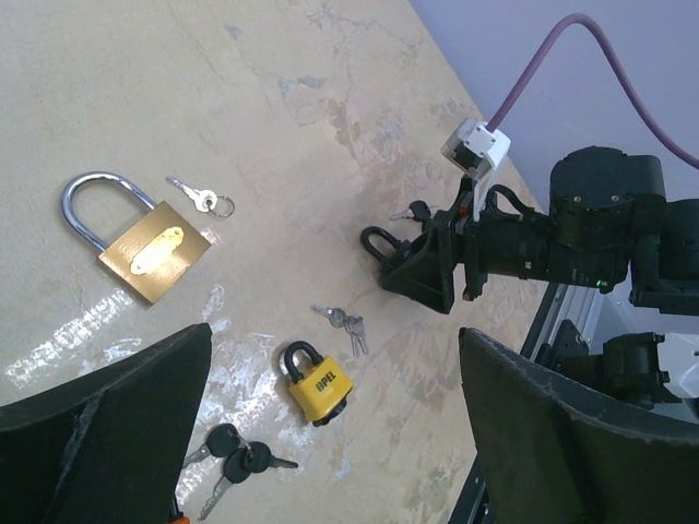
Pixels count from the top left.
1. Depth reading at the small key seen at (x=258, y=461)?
~32.7 cm.
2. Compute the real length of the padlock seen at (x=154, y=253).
~10.1 cm.
